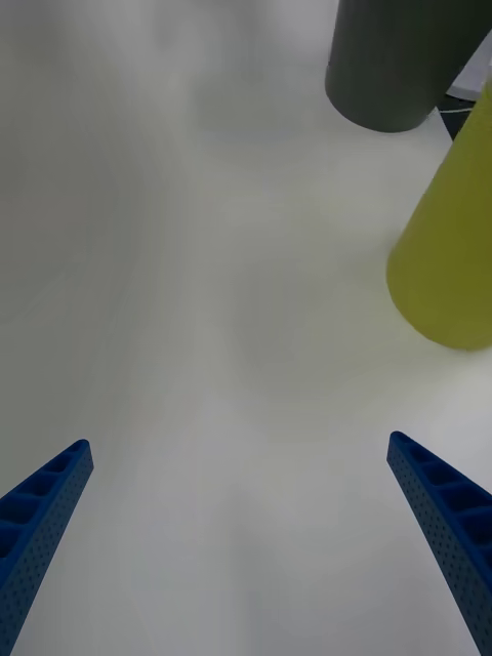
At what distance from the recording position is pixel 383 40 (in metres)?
0.441

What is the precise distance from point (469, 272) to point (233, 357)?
0.220 metres

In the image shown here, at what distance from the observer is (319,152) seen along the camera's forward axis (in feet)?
1.687

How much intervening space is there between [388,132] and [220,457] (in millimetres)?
476

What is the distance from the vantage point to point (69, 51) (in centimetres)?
53.8

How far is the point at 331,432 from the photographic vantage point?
374mm

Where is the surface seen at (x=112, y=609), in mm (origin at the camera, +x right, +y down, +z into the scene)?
(-99, 212, 303)

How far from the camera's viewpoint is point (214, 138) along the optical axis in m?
0.505

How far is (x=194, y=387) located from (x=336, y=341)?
151 millimetres

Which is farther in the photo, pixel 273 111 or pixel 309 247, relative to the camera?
pixel 273 111

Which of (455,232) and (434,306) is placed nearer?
(455,232)

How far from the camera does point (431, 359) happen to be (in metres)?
0.413

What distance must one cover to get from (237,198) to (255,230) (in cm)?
4.9

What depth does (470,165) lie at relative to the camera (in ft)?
0.951

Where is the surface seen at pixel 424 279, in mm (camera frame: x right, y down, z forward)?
(173, -49, 380)

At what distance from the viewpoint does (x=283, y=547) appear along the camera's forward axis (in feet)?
1.089

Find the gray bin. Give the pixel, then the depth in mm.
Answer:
(394, 62), 455 mm

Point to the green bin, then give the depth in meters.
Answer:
[451,257], 0.338 meters

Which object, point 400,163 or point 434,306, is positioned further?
point 400,163
